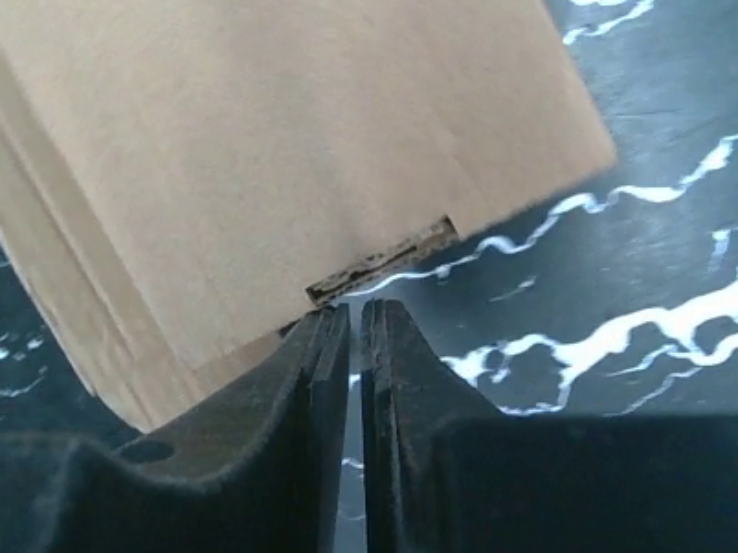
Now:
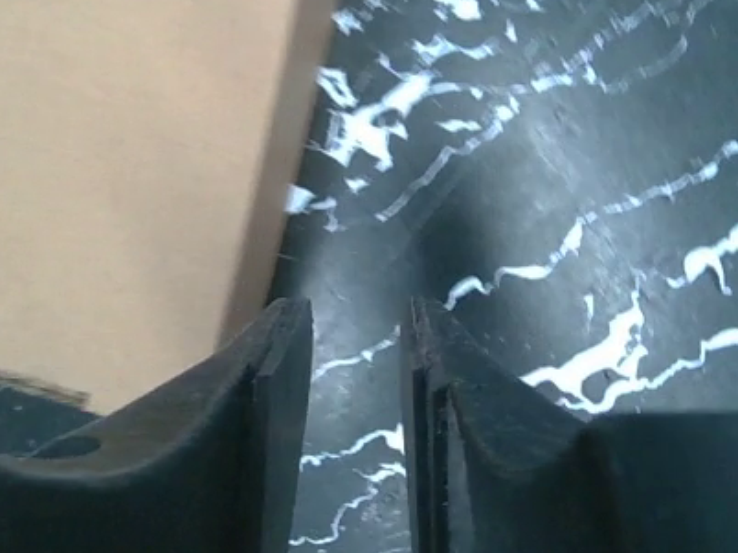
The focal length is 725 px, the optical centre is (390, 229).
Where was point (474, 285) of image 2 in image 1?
[582, 203]
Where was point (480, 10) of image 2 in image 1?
out of view
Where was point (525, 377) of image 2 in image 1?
[627, 316]
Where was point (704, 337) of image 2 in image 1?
out of view
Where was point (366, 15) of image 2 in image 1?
out of view
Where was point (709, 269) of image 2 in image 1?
out of view
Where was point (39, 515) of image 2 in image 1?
on the gripper
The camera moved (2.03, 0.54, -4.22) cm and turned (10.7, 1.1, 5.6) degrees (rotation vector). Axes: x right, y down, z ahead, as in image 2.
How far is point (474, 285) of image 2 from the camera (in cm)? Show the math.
Match in image 1: (582, 203)
Lens distortion: small
With the camera's turn undone = (582, 203) rotated by (-10.7, -1.1, -5.6) degrees = (572, 321)
Parallax in x = 572 − 474 = 98 px
Pixels from centre = 572 − 390 = 182 px
Depth = (focal length × move right − pixels from centre × move ahead) / parallax = (725 × 2.03 − 182 × (-4.22)) / 98 = (1471.75 − (-768.04)) / 98 = 2239.79 / 98 = 22.9 cm
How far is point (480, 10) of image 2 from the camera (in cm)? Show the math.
Match in image 1: out of view, so can't triangulate
Estimated depth ≈ 22.0 cm
